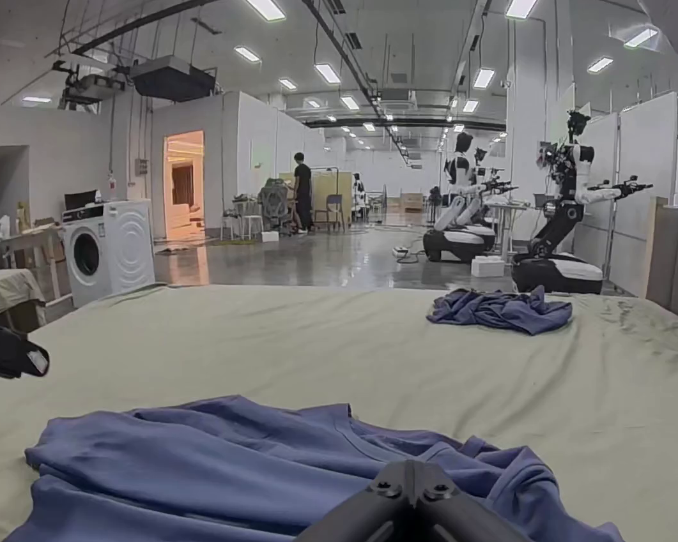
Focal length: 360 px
What margin of depth does point [107, 184] have over point [512, 172]? Tell me briefly.
Point [107, 184] sits deeper in the scene than point [512, 172], by 1.28 m.
What margin of depth does point [461, 249] have over point [478, 276]? Tell me briefly.
Point [461, 249] sits deeper in the scene than point [478, 276], by 0.64 m.
What margin of depth does point [666, 65] have over point [314, 412]? Tell me briefly.
Point [666, 65] sits deeper in the scene than point [314, 412], by 4.77 m.
I want to know how far point [358, 278] is from the camera. Tell me briefly.
The camera is separated from point [358, 278] by 3.53 m.
